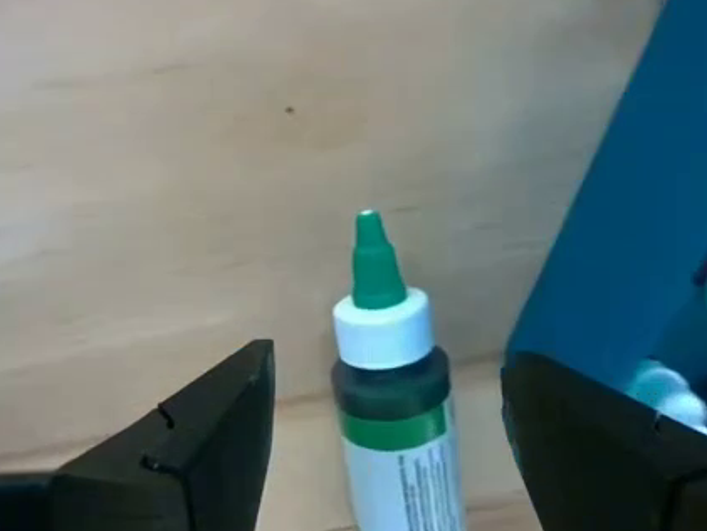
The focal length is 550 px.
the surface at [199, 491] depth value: 62 millimeters
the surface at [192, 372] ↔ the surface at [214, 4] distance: 110 millimeters
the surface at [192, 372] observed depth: 176 millimeters
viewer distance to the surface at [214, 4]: 146 millimeters
